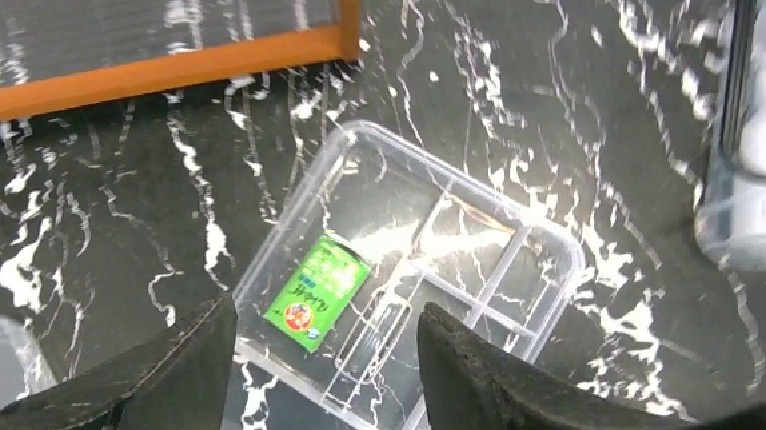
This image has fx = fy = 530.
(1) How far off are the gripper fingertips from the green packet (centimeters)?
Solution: 13.7 centimeters.
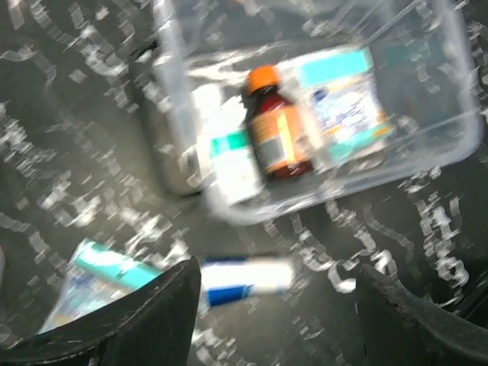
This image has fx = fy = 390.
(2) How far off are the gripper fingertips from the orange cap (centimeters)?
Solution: 23.9 centimeters.
